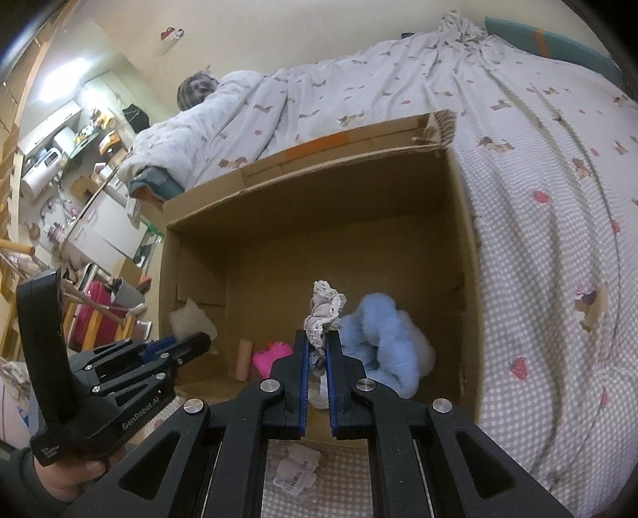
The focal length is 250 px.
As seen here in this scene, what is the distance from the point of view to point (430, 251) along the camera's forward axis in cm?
21.3

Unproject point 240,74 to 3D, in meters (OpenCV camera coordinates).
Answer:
(-0.393, -1.033, 0.891)

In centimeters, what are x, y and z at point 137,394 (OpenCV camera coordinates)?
(-10.6, 7.0, 10.3)

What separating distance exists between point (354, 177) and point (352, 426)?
6.19 inches

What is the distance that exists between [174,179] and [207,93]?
0.668 m

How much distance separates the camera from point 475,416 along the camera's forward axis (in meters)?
0.099

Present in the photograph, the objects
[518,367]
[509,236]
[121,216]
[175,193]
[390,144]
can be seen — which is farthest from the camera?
[121,216]

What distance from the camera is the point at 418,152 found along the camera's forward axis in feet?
0.433

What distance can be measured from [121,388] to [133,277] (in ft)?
7.517

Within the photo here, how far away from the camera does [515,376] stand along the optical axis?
0.492 feet

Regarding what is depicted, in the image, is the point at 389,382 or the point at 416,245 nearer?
the point at 389,382

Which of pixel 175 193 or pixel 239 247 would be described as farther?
pixel 175 193

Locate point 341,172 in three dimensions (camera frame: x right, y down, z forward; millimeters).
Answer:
(17, -73, 161)

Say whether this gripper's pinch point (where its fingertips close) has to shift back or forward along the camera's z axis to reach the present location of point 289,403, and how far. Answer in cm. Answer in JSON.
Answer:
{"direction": "back", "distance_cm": 5.6}

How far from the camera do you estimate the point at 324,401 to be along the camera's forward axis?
0.497 ft

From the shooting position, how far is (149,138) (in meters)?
0.587

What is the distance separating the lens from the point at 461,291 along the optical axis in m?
0.193

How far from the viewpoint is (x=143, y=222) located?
231.1 centimetres

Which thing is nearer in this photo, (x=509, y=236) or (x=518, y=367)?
(x=518, y=367)

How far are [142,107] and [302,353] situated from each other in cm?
380.5

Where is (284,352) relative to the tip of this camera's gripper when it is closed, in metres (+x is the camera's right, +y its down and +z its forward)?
(-0.034, 0.041, 0.114)

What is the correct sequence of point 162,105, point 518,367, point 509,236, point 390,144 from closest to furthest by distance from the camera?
point 518,367 < point 509,236 < point 390,144 < point 162,105

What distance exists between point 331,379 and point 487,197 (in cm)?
28.7

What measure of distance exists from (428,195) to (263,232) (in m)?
0.180

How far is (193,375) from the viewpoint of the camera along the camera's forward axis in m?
0.245

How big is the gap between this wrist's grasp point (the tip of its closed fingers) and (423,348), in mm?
99

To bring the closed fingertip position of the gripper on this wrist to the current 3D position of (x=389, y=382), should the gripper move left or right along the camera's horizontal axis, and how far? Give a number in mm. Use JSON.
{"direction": "right", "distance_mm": 54}
